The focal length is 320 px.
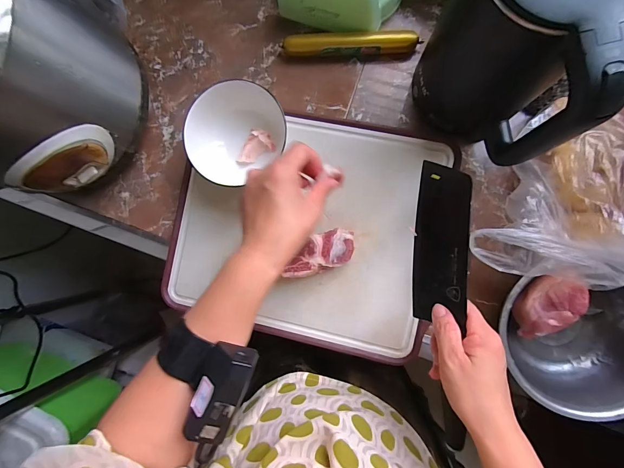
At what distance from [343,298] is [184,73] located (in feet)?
1.295

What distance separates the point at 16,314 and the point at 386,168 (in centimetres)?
107.9

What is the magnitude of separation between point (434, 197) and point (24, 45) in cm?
40.1

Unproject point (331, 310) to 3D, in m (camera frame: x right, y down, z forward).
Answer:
(0.026, 0.102, 0.425)

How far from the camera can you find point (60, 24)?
1.031 feet

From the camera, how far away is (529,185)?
0.352m

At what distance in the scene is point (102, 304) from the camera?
3.847 feet

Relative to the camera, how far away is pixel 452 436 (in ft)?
1.028

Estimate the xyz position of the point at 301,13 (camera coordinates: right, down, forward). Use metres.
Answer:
(-0.014, -0.292, 0.422)

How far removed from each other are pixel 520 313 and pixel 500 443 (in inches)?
7.11

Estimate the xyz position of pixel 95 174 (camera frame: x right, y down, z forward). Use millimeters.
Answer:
(-283, -77, 417)

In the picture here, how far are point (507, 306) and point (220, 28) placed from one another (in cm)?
52.7

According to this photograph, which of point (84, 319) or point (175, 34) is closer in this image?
point (175, 34)

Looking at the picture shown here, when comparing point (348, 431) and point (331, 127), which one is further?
point (331, 127)

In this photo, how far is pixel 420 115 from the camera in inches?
16.38

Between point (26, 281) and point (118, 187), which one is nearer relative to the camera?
point (118, 187)

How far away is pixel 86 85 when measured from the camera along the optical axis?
1.144 ft

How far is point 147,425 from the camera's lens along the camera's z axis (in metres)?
0.238

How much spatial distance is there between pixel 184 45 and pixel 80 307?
1021 millimetres

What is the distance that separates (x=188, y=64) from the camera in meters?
0.465

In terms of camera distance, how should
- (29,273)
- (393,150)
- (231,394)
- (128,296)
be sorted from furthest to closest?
(128,296) → (29,273) → (393,150) → (231,394)

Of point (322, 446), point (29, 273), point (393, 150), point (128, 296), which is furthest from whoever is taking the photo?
point (128, 296)

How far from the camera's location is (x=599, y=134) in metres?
0.331
